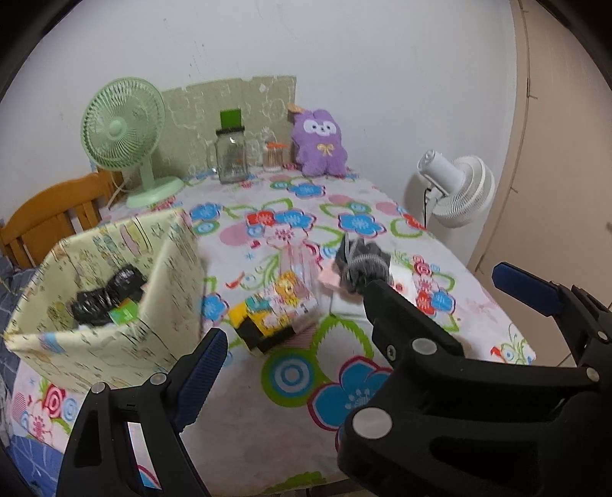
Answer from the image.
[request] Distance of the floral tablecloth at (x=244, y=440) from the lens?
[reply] 13.8 centimeters
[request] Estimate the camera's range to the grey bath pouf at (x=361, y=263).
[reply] 20.0 centimeters
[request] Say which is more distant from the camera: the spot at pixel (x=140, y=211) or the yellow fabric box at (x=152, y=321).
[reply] the spot at pixel (x=140, y=211)
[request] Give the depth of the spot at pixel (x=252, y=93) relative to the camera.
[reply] 51.6 centimeters
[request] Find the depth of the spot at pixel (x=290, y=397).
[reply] 17.0 centimeters
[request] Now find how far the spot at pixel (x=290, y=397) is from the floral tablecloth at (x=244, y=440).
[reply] 5.3 centimeters
